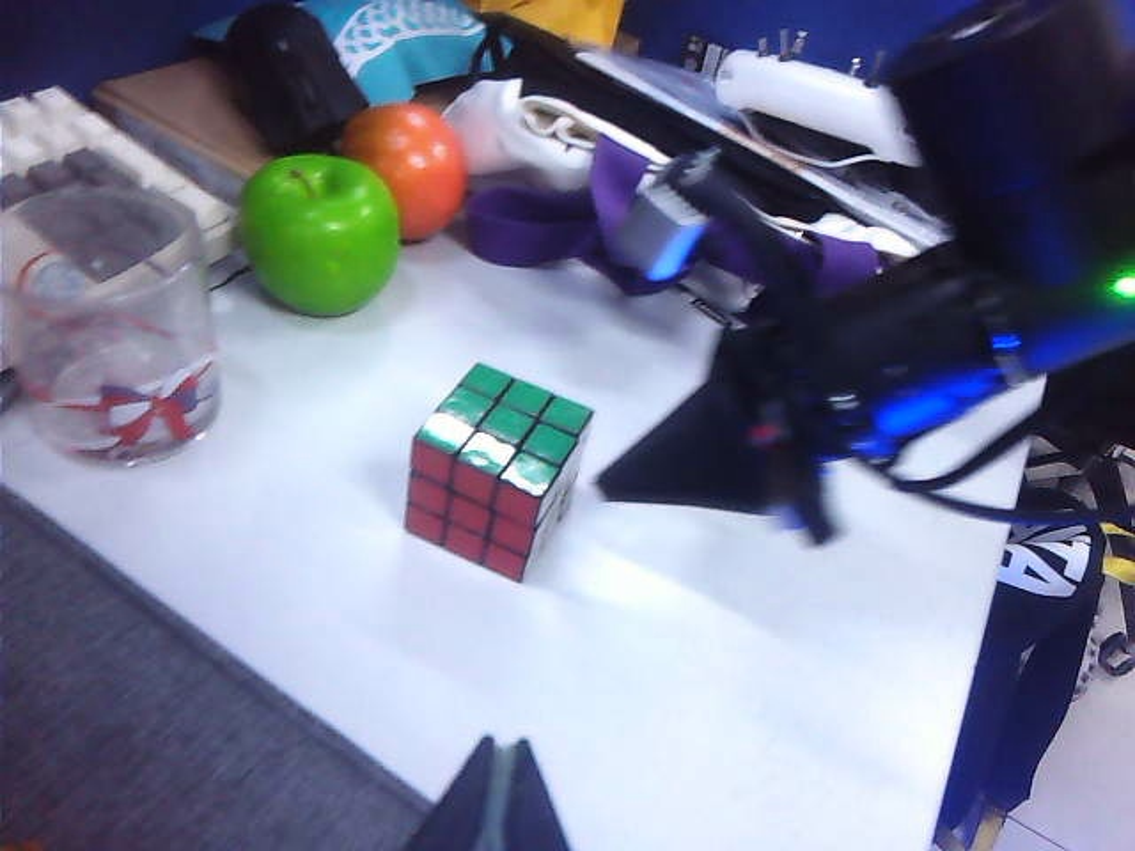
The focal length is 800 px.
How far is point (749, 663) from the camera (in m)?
0.333
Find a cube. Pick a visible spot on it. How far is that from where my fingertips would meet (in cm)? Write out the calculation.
Where the fingertips would meet: pixel (503, 750), depth ≈ 9.5 cm
Cube: pixel (493, 456), depth ≈ 30.9 cm
Forward = object depth - fingertip depth = 30.9 - 9.5 = 21.4 cm
Right of the fingertips ≈ -2.5 cm
Down from the fingertips ≈ -2.7 cm
Straight-line distance = √(forward² + right² + down²) = √(21.4² + (-2.5)² + (-2.7)²) = 21.7 cm
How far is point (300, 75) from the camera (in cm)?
47.4
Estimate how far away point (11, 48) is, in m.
0.440
